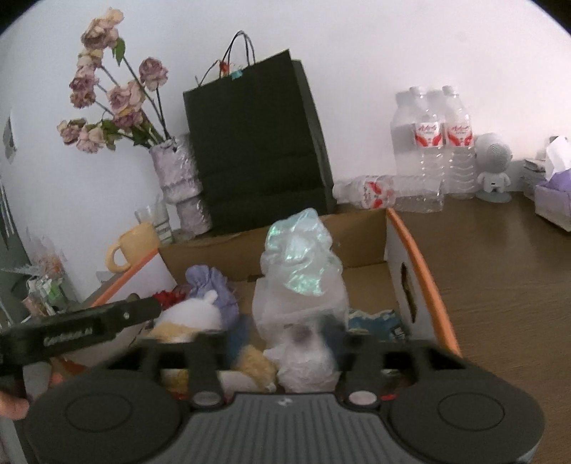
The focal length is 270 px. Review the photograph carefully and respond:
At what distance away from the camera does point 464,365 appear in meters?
0.063

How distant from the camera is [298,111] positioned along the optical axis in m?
0.402

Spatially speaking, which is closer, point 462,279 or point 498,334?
point 498,334

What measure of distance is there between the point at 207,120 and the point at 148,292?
1.151 feet

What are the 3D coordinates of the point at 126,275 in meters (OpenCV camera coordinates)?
(-0.210, 0.023, 0.305)

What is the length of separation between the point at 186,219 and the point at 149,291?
0.311 meters

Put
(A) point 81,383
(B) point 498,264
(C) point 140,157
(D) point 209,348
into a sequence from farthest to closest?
(C) point 140,157 > (B) point 498,264 > (D) point 209,348 > (A) point 81,383

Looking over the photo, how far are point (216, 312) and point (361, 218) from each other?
0.188m

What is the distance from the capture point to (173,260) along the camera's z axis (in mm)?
376

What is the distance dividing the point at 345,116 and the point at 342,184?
14.8 centimetres

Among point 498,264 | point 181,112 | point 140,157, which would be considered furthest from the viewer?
point 140,157

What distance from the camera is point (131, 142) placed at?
678 mm

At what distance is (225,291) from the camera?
1.032 feet

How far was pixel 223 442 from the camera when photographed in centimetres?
4.1

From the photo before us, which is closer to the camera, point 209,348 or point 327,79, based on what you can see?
point 209,348

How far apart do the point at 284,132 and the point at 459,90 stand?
378mm

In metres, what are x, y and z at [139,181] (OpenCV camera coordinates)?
(-0.476, -0.249, 0.745)

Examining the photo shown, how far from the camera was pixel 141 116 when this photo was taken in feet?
1.449

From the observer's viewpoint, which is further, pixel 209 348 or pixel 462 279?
pixel 462 279

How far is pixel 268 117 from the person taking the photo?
429mm

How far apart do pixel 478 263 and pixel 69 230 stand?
161.9cm

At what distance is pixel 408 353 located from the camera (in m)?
0.076

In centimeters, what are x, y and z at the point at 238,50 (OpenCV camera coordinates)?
(-10.7, -46.8, 45.7)
